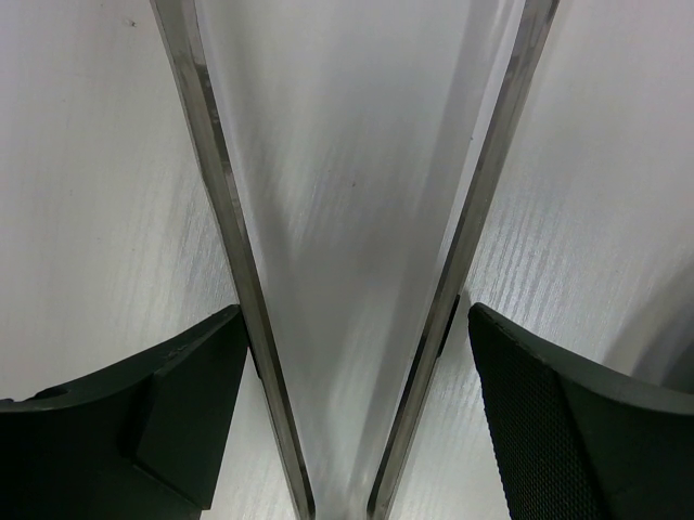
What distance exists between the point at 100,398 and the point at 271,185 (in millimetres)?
87

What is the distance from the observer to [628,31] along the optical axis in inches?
5.19

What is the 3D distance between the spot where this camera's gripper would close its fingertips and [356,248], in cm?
2.4

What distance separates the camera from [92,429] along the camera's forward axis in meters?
0.07

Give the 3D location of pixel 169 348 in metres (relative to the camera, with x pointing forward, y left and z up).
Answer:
(0.103, 0.045, -0.021)

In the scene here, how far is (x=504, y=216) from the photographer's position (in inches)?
5.63

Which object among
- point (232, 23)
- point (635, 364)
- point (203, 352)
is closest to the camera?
point (203, 352)

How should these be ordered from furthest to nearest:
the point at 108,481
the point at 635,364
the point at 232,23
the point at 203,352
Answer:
the point at 635,364 > the point at 232,23 > the point at 203,352 > the point at 108,481

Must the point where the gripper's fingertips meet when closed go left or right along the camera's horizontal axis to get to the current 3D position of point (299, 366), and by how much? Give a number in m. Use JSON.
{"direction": "left", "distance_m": 0.020}

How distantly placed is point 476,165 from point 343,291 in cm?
6.2

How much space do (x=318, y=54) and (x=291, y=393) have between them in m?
0.12

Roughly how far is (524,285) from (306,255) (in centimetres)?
7.7

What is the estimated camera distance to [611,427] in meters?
0.07

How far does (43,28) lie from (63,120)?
0.091 feet

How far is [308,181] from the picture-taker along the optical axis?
0.462 ft

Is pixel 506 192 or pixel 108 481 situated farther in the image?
pixel 506 192

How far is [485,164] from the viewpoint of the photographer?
140 mm

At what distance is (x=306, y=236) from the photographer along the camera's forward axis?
0.14 meters

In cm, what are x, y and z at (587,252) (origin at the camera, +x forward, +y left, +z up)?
(14.5, -8.1, 0.3)

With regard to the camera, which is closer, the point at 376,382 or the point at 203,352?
the point at 203,352

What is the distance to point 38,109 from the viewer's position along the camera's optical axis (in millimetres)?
137

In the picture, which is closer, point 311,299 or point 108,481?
point 108,481

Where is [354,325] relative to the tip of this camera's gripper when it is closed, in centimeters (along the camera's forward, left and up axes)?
(0.1, 0.0, -0.4)

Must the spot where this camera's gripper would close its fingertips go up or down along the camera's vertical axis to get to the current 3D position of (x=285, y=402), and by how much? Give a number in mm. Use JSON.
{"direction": "down", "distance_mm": 33}

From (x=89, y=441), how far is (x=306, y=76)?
0.11 meters

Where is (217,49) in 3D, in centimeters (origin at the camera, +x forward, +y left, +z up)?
(13.3, 4.3, 6.7)

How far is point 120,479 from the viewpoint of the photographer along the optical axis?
0.07m
